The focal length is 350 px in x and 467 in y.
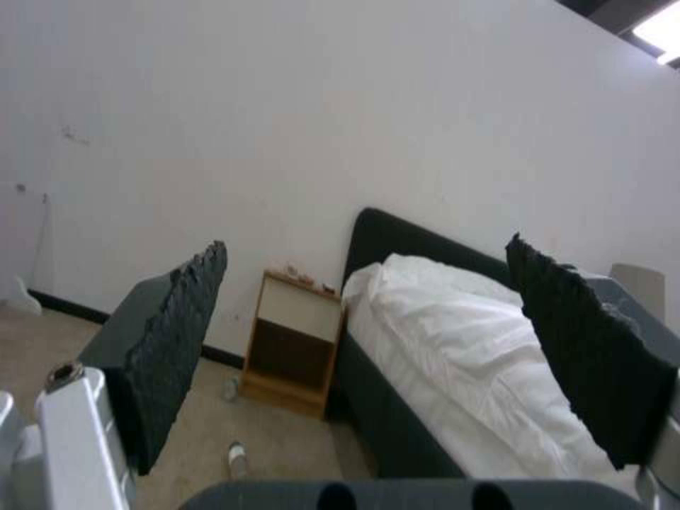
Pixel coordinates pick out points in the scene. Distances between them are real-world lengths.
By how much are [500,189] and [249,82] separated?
1507 mm

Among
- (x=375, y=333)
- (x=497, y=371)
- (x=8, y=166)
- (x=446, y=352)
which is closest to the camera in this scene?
(x=497, y=371)

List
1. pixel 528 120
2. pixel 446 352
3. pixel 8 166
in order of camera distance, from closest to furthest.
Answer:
pixel 446 352 → pixel 8 166 → pixel 528 120

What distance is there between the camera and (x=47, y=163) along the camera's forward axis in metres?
1.652

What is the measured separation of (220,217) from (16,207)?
833 mm

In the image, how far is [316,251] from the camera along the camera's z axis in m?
1.879

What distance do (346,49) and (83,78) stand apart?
131.7 cm

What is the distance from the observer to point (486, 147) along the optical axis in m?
2.035

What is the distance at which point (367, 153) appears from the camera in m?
1.915

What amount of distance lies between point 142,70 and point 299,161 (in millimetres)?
842

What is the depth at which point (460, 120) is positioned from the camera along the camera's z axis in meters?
2.001

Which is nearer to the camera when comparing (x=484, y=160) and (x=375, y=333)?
(x=375, y=333)

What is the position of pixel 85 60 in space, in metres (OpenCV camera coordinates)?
(-1.254, -0.716, 1.666)

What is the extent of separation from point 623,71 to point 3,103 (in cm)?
343.2

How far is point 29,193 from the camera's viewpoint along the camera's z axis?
152.2 cm

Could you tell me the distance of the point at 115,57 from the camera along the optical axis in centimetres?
168.6

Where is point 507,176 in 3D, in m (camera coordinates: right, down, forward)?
(0.994, -0.362, 2.066)

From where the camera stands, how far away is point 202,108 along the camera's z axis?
176.2cm

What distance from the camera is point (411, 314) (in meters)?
0.889

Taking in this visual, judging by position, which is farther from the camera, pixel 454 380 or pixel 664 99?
pixel 664 99

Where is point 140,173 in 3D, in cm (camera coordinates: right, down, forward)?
(-101.5, -31.3, 172.2)

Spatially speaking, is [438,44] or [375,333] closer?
[375,333]

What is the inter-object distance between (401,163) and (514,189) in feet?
2.363
